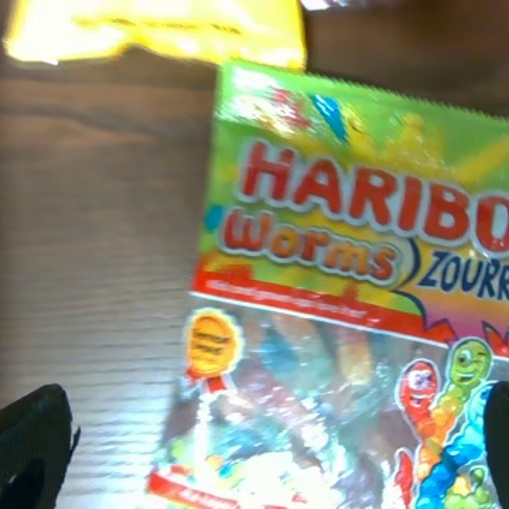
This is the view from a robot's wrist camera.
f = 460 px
How far laterally do the gripper fingers have to travel to be aligned with the yellow snack packet at (212, 30)?
My estimate is 22 mm to the left.

How far must I push the gripper forward so the fingertips line up with the yellow snack packet at (212, 30)?
Roughly 116 mm.

